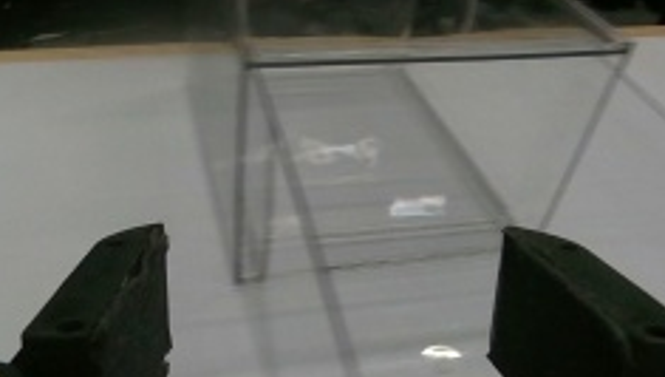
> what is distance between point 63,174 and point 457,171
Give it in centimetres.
22.1
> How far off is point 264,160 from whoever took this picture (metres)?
0.222
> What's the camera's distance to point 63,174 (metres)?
0.320
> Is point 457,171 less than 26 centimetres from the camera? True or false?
False
